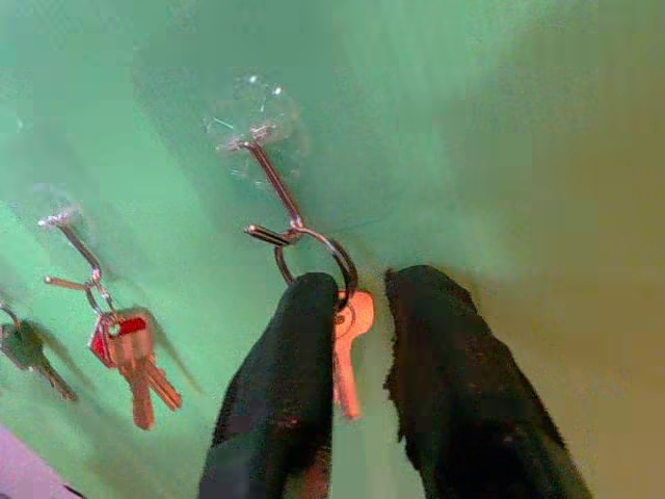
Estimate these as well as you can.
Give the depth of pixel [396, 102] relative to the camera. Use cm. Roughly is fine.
~8 cm
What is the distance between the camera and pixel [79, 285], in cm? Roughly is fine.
~16 cm
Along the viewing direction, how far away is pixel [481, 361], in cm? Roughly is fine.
~7 cm
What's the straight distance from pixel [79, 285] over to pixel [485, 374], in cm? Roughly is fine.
~15 cm
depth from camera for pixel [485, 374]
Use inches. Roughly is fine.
~3 in
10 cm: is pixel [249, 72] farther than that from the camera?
No
